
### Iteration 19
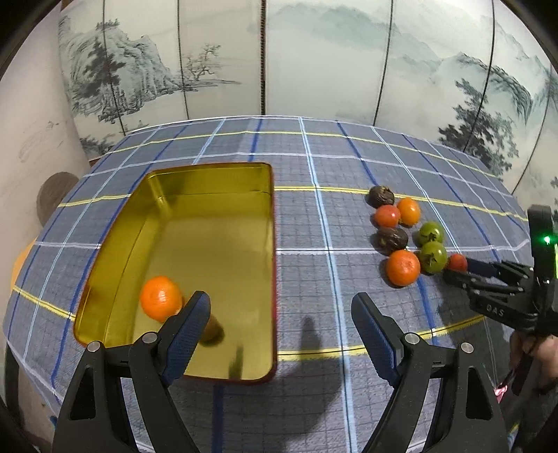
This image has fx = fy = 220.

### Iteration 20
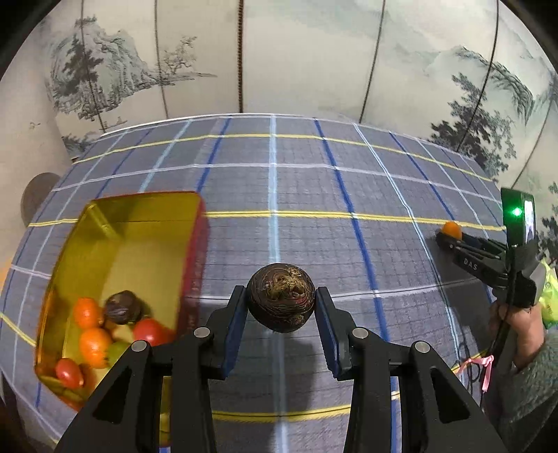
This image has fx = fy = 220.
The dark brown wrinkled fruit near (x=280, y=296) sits 10.0 centimeters from the camera.
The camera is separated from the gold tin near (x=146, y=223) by 23.9 centimeters.
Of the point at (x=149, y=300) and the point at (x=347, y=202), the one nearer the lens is the point at (x=149, y=300).
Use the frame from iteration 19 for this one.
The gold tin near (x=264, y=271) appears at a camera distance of 21.1 centimeters.
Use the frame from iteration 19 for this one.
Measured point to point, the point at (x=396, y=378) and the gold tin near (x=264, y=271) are 16.6 centimeters apart.
